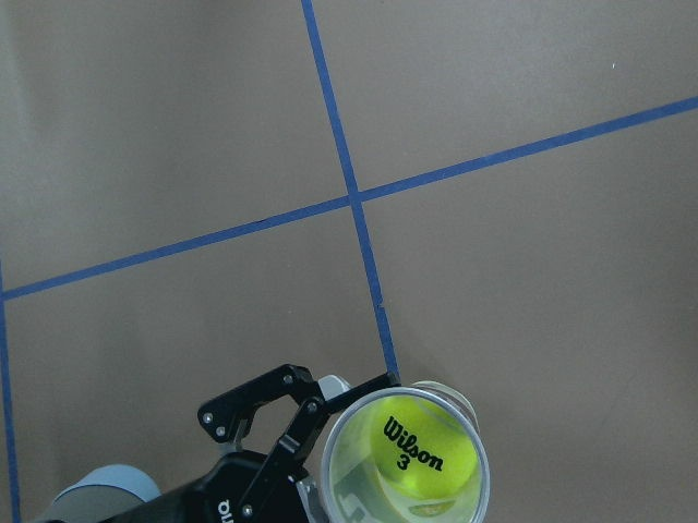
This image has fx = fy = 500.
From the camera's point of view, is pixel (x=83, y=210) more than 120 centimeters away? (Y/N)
N
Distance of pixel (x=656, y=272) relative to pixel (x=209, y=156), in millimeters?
422 millimeters
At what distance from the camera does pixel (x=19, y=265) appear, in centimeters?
54.3 centimeters
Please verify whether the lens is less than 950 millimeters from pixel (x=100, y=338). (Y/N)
Y
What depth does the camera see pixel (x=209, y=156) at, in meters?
0.512 meters
